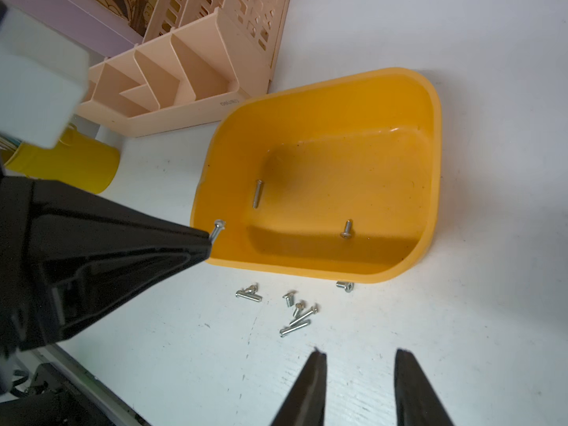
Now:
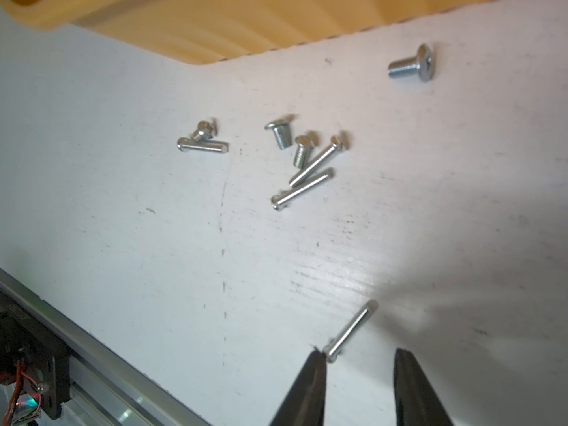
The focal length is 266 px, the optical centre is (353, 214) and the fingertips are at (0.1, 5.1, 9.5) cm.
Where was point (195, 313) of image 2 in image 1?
[220, 394]
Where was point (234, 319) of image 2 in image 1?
[245, 399]
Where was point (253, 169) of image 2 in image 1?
[272, 313]
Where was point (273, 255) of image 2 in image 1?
[275, 361]
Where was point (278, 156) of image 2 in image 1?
[286, 309]
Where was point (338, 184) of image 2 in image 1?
[311, 328]
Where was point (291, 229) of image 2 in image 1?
[287, 347]
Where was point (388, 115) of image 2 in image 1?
[335, 301]
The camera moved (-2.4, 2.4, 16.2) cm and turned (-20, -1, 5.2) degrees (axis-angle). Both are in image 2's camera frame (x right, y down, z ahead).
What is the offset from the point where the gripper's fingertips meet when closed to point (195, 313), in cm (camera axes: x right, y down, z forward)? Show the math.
In image 1: (220, 394)
Lens distortion: small, but non-square pixels can throw off triangulation
Depth by eye ≈ 16.7 cm
Right of the camera ≈ -9.9 cm
Down from the camera ≈ 5.8 cm
From the fingertips = (right, down, depth) - fingertips = (-9.9, 5.8, 16.7) - (0.1, 5.1, 9.5) = (-10.0, 0.7, 7.2) cm
If I closed now, would that point be between the fingertips? no
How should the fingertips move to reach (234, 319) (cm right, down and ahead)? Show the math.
In image 1: (245, 399)
Lens distortion: small, but non-square pixels can throw off triangulation
Depth by eye ≈ 15.3 cm
Right of the camera ≈ -6.8 cm
Down from the camera ≈ 5.6 cm
From the fingertips = (right, down, depth) - fingertips = (-6.8, 5.6, 15.3) - (0.1, 5.1, 9.5) = (-6.9, 0.5, 5.8) cm
If I closed now, would that point be between the fingertips? no
